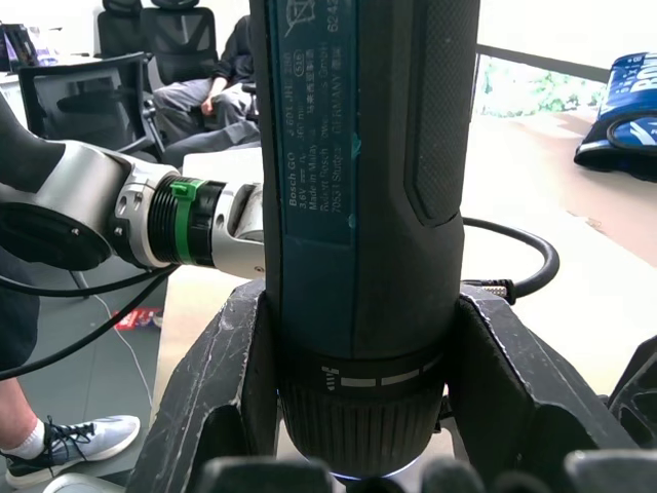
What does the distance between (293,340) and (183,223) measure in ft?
0.597

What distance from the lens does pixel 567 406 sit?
0.185 feet

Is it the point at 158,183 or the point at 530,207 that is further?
the point at 530,207

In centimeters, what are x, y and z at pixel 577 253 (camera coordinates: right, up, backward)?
(21.4, -0.7, -34.5)

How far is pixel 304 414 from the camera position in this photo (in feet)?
0.277

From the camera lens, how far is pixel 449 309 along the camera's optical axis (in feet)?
0.248

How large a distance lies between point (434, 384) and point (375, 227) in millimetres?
38

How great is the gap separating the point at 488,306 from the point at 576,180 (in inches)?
19.62

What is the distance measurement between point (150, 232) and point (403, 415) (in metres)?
0.207

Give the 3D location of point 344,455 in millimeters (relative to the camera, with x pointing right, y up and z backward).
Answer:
(3, -44, -85)

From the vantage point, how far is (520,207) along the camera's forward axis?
426mm

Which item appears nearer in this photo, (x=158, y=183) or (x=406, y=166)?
(x=406, y=166)

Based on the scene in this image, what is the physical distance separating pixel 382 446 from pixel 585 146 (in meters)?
0.560

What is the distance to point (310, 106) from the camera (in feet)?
0.198

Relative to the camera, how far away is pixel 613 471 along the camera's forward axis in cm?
4.7

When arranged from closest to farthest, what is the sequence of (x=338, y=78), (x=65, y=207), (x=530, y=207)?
(x=338, y=78), (x=65, y=207), (x=530, y=207)

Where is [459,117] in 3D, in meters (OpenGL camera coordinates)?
(0.020, 0.020, -0.063)

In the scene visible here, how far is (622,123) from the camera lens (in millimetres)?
507

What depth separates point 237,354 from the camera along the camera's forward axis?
0.064 m

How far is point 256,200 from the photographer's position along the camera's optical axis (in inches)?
9.66

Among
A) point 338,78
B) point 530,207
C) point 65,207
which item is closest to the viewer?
point 338,78

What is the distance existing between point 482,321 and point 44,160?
0.855ft

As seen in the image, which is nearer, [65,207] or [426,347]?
[426,347]
